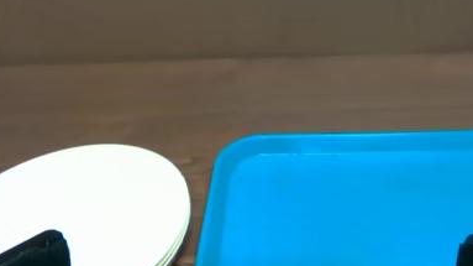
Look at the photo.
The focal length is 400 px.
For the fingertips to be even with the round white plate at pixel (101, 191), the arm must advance 212 mm.
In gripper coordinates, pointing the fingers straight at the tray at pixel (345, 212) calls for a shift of 67 mm to the right and 147 mm down.
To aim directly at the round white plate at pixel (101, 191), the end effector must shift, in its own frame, down.
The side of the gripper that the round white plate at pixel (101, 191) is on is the left.
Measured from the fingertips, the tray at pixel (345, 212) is 247 mm away.
